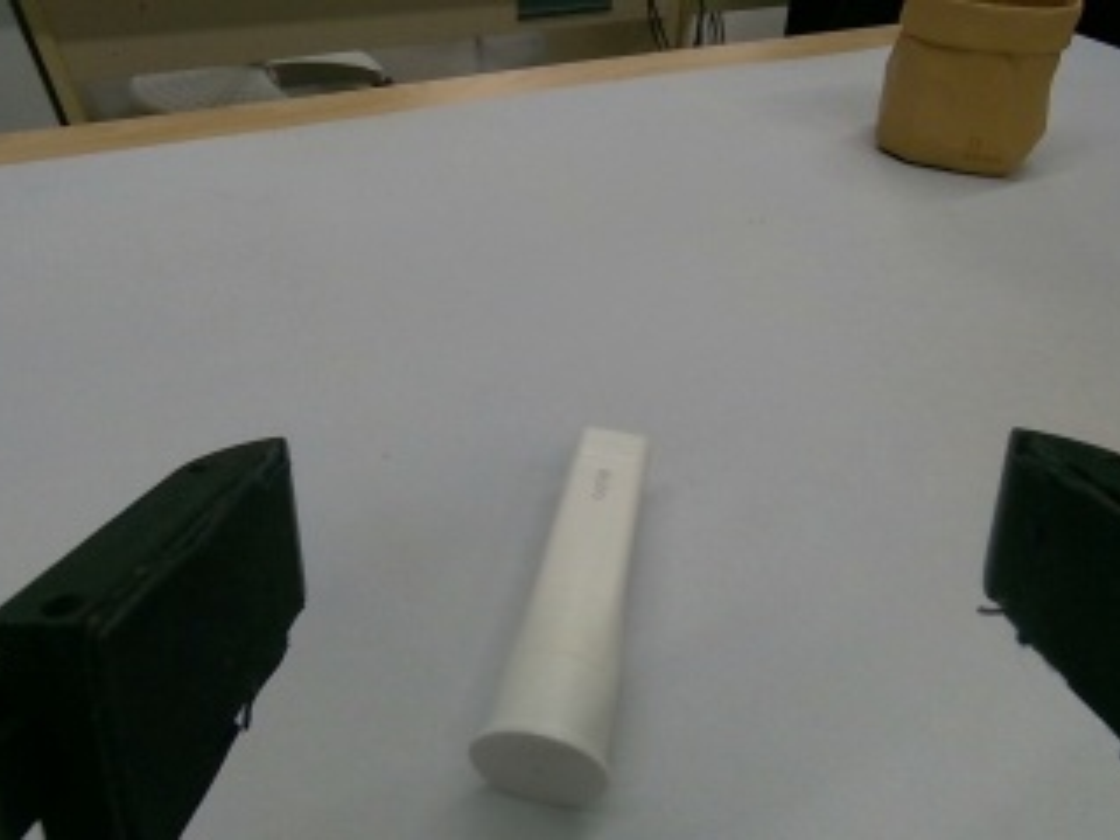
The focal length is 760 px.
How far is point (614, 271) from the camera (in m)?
0.30
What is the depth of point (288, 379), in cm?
24.3
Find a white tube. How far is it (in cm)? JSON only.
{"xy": [540, 750], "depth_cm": 13.8}
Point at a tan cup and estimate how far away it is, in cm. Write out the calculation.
Pixel: (974, 61)
Edge pixels: (887, 64), (1049, 91)
Span in pixels = √((1049 − 887)² + (91 − 64)²) = 164 px
Physical span ≈ 7.4 cm
Depth = focal length × physical span / span in pixels = 760 × 7.4 / 164 = 34.3 cm
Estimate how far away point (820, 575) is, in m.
0.20
